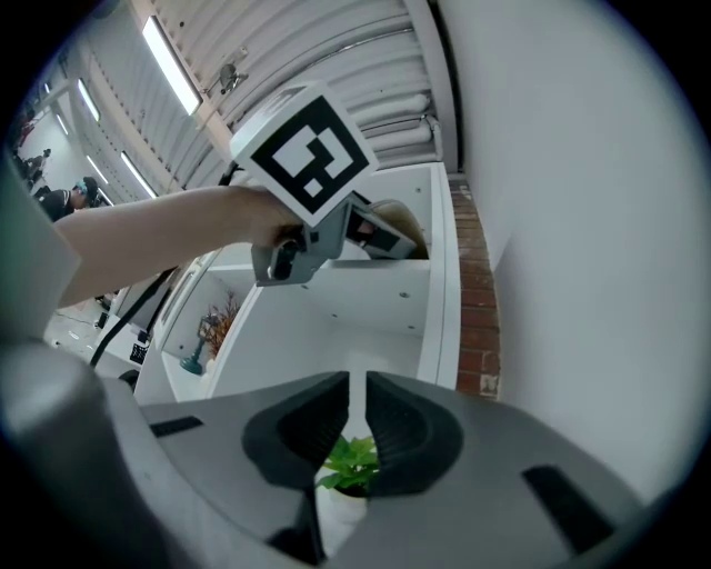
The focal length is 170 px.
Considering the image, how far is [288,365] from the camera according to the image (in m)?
0.312

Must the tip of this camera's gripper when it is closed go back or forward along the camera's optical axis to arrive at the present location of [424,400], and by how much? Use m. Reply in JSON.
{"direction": "back", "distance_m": 0.045}

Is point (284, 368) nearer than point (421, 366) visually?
No

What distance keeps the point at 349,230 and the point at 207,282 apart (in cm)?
60.5

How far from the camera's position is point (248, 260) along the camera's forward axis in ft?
2.012

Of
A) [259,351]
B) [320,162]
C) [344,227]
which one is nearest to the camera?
[320,162]

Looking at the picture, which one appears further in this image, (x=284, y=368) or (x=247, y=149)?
(x=284, y=368)

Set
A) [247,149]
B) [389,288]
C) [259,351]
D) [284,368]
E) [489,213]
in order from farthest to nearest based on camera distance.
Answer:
[489,213], [284,368], [259,351], [389,288], [247,149]

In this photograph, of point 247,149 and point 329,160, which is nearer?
point 247,149

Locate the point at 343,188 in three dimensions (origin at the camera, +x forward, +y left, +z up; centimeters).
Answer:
(9.7, 0.7, 6.2)

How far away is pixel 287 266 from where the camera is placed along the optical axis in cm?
15.5

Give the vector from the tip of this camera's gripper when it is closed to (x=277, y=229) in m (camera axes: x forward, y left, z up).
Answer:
(0.020, 0.057, 0.099)

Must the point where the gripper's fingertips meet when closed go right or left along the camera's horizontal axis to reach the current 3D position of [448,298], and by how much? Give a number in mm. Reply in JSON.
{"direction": "right", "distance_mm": 95}

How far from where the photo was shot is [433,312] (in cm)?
14.4

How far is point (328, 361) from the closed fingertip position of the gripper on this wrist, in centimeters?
32.5

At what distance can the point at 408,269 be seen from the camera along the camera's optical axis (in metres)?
0.185

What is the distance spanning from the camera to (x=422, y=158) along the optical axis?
770 mm

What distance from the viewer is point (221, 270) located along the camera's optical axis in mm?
402

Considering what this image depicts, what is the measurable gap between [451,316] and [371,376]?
0.296ft

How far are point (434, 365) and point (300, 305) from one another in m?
0.281

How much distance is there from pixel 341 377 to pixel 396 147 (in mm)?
1071

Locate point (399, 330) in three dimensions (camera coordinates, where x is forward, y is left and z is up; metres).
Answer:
(0.352, -0.095, -0.097)

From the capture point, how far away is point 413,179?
0.352 m

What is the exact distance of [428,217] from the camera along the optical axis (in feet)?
1.380

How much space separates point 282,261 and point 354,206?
8.4 centimetres

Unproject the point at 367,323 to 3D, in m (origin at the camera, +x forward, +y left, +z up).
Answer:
(0.378, -0.026, -0.087)

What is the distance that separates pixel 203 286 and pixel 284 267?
1.789 feet
